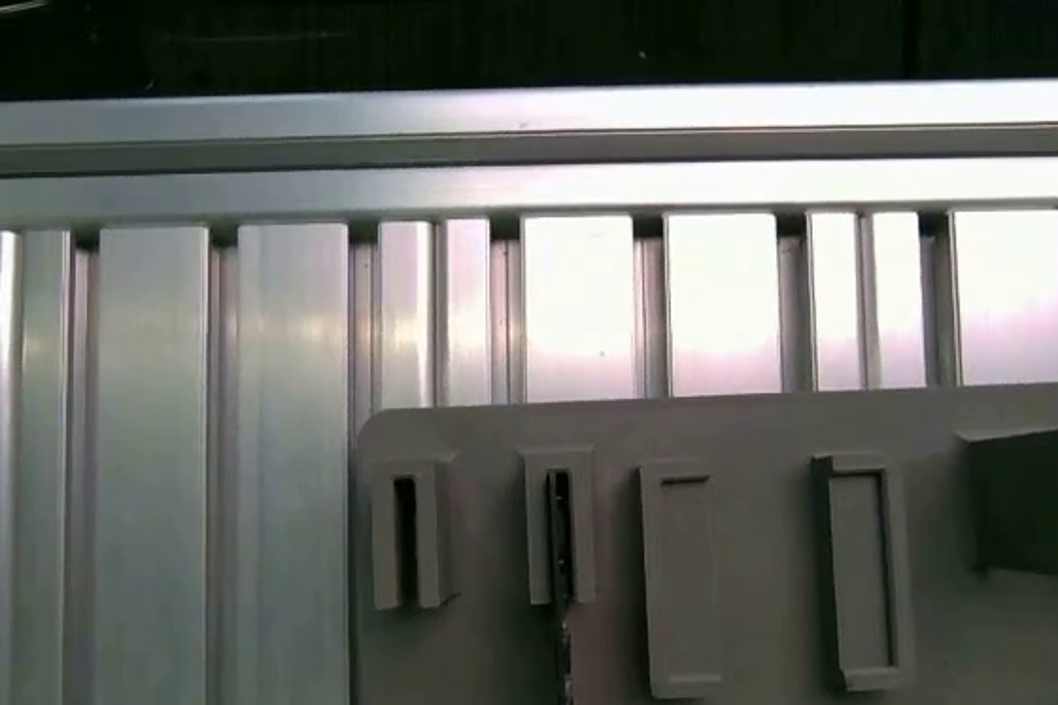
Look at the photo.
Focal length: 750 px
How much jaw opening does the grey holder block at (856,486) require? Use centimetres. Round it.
2 centimetres
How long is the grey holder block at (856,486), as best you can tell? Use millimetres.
58 millimetres
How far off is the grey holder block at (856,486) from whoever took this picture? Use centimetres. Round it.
19 centimetres
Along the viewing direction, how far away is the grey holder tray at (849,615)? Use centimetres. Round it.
19 centimetres
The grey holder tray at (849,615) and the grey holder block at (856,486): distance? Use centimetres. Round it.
3 centimetres
